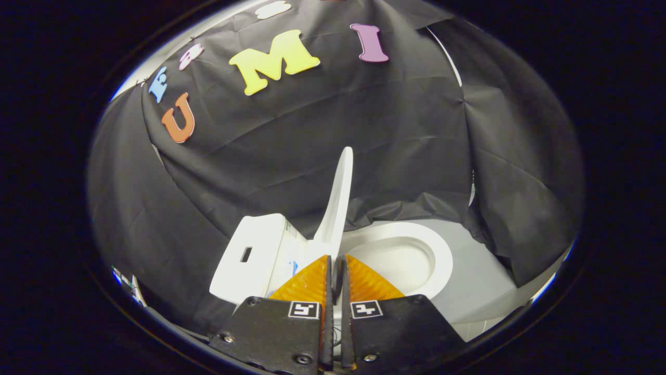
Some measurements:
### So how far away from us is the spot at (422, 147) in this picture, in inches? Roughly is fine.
33 in.

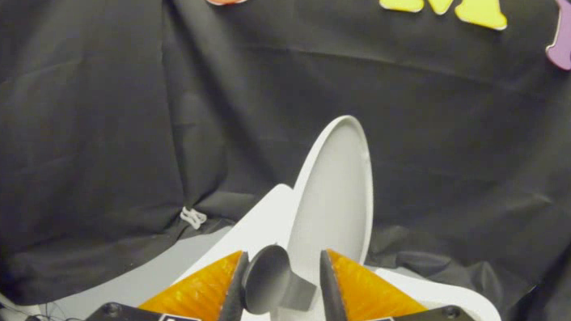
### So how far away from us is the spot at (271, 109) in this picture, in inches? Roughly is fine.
41 in.

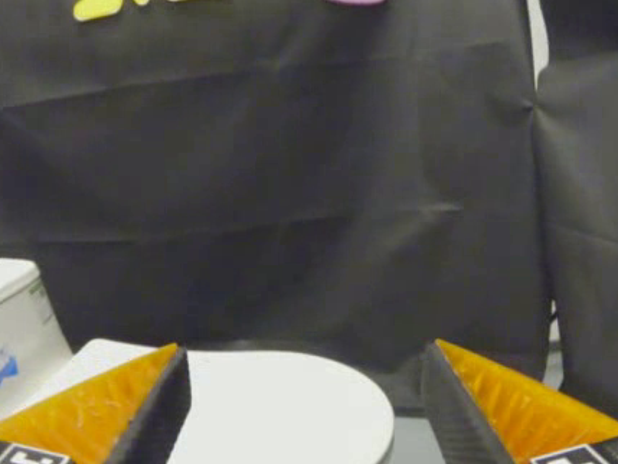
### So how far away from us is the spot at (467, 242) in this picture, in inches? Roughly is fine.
40 in.

